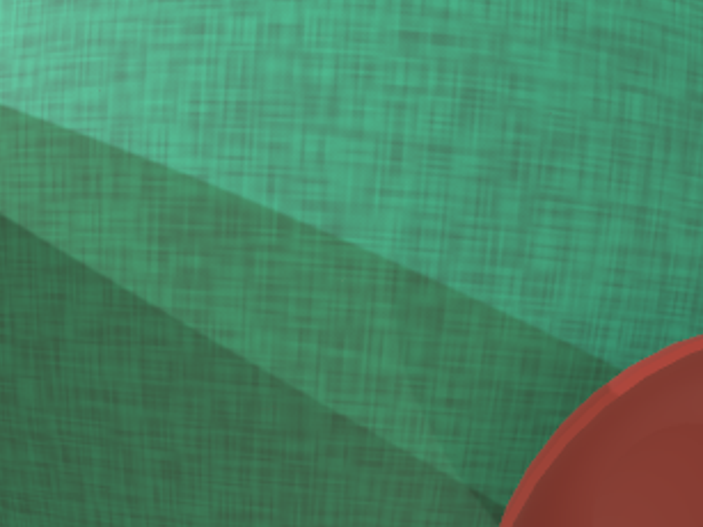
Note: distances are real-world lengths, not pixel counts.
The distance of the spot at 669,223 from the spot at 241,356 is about 16.1 cm.
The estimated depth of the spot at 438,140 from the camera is 21.8 cm.
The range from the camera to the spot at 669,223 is 21.9 cm.
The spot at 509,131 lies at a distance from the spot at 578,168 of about 2.7 cm.
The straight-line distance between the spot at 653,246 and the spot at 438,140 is 8.5 cm.
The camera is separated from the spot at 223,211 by 22.4 cm.
